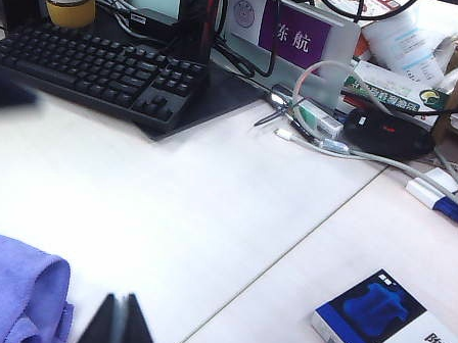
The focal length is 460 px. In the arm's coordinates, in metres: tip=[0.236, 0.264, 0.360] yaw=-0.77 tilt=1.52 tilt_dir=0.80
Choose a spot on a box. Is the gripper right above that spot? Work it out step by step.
Box: pixel (374, 325)
Spot straight below the gripper: below the image
Error right in the image ≈ 0.213 m
Error up in the image ≈ 0.194 m
Image right, in the arm's axes = (cos(yaw), sin(yaw)) = (cos(-0.77), sin(-0.77)) = (0.718, -0.696)
Image up, in the arm's axes = (-sin(yaw), cos(yaw)) = (0.696, 0.718)
Move = error right * image right + error up * image up = 0.213 * (0.718, -0.696) + 0.194 * (0.696, 0.718) = (0.288, -0.009) m
Target = tip + move = (0.236, 0.264) + (0.288, -0.009) = (0.524, 0.255) m
Length of the move = sqrt(0.288^2 + (-0.009)^2) = 0.288 m
Lined up (within 0.02 m)? 0.288 >= 0.02, so no
